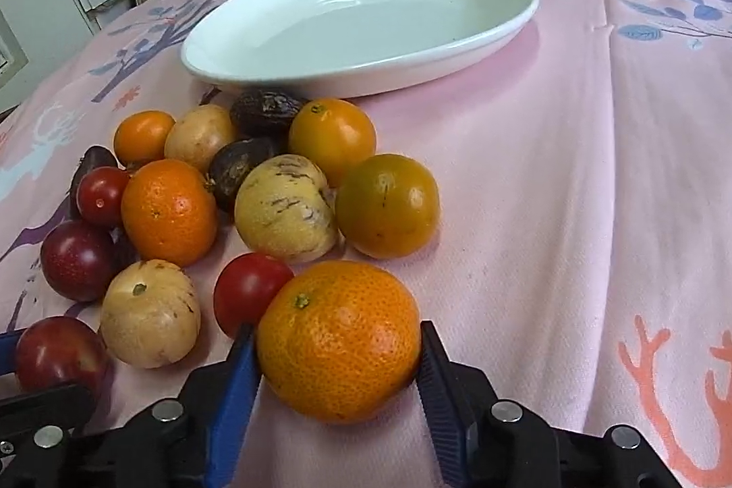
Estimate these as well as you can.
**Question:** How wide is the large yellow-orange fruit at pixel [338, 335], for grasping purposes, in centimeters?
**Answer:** About 4.5 centimeters.

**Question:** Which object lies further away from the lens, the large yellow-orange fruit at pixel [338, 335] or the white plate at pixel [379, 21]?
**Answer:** The white plate.

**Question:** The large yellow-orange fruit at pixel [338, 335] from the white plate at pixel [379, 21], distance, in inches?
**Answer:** About 10.5 inches.

